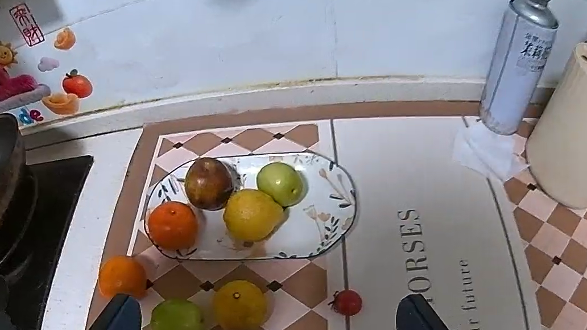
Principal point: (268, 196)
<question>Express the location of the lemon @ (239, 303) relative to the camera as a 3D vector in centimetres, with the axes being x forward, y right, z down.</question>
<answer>(34.7, -2.8, 10.3)</answer>
